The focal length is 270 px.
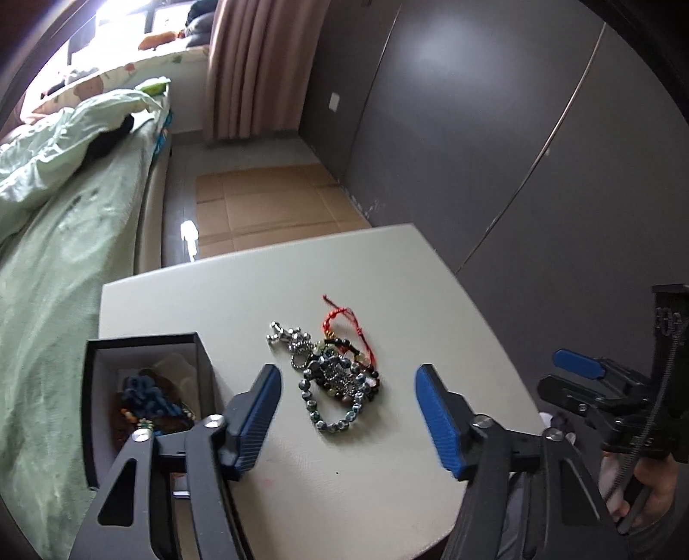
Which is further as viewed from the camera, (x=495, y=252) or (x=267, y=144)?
(x=267, y=144)

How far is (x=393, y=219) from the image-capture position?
0.956 meters

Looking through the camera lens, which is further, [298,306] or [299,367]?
[298,306]

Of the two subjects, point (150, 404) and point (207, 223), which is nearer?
point (150, 404)

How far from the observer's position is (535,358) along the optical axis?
55.8 centimetres

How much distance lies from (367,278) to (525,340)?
0.541m

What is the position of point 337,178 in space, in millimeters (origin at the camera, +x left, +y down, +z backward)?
(43, -608, -1236)

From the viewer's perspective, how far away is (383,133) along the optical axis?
0.863 m

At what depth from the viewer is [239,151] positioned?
1258 millimetres

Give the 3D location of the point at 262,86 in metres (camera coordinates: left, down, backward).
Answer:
(0.461, -1.160, -1.049)

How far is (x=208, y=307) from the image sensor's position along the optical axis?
24.2 centimetres

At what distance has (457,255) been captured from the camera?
0.739 m

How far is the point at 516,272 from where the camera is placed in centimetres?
57.5

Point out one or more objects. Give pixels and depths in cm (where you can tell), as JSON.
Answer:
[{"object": "red cord", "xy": [347, 314]}, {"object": "table", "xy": [353, 487], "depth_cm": 18.0}, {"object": "box", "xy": [93, 414]}]

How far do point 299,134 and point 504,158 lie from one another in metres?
1.423

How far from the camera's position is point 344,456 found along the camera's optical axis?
7.70 inches

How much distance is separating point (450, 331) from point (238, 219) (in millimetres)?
916

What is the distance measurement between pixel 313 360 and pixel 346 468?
100mm
